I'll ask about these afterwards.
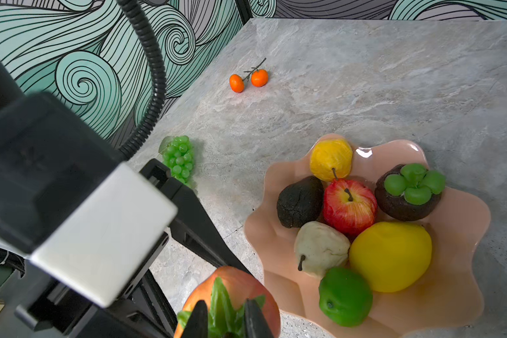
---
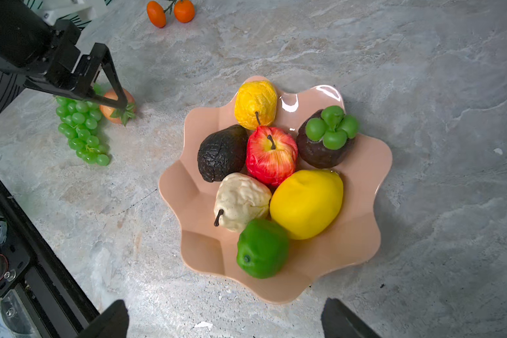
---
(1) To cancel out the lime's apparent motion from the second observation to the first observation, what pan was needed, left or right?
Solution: right
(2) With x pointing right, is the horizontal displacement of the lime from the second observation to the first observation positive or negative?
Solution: positive
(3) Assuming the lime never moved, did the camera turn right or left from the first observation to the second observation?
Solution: right
